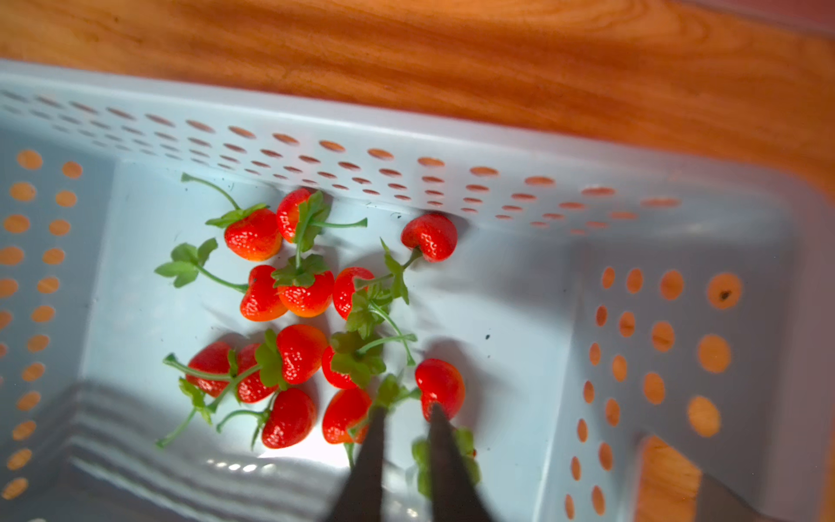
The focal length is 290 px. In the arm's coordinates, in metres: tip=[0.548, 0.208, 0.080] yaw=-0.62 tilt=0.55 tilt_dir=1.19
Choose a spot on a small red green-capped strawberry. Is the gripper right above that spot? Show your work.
Small red green-capped strawberry: pixel (346, 412)
Where the gripper would land: (425, 377)
Offset right in the picture ≈ -0.038 m
Offset up in the picture ≈ -0.016 m
Picture right, in the arm's axes = (cos(yaw), sin(yaw)) = (cos(-0.62), sin(-0.62)) = (0.814, -0.581)
Picture up, in the arm's axes = (-sin(yaw), cos(yaw)) = (0.581, 0.814)
Move = offset right * picture right + offset up * picture up = -0.038 * (0.814, -0.581) + (-0.016) * (0.581, 0.814) = (-0.040, 0.009) m
Target = tip + move = (0.548, 0.208) + (-0.040, 0.009) = (0.508, 0.217) m
Distance to move = sqrt((-0.040)^2 + 0.009^2) = 0.041 m
Lined up (within 0.02 m)? 0.041 >= 0.02, so no
